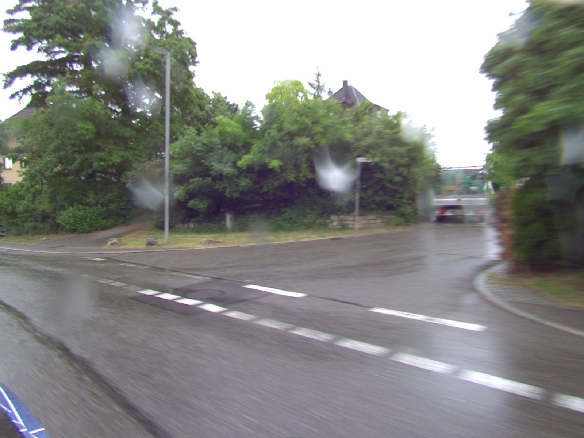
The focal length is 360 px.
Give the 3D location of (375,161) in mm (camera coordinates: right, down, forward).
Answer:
(3384, -2259, 14611)

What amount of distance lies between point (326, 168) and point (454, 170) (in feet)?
19.0

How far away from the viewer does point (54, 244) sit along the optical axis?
66.7 feet

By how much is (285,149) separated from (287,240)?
4944 millimetres

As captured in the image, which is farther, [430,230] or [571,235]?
[430,230]

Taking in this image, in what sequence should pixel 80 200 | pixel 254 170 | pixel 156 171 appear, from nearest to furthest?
pixel 254 170 < pixel 156 171 < pixel 80 200

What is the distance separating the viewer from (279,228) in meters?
17.5

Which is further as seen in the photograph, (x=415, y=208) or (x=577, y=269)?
(x=415, y=208)

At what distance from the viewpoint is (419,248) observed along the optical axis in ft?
37.3

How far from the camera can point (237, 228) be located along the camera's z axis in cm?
1824

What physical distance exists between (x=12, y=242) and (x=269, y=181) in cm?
1831

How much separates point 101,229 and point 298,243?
564 inches

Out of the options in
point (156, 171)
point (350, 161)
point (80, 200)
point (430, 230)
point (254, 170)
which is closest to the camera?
point (430, 230)

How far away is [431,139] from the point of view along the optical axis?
15640 mm

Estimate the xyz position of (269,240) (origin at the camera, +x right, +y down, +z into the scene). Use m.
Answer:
(-0.92, 0.86, 14.94)

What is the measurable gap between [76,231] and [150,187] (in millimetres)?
6504

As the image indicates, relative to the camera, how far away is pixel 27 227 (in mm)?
24133

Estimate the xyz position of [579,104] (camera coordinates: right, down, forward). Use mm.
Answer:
(3550, -1369, 4443)

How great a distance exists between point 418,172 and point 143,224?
56.4 feet

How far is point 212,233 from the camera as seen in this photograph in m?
18.6

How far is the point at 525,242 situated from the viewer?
673 cm

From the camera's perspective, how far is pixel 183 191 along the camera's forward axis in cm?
1782

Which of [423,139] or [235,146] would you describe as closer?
[423,139]
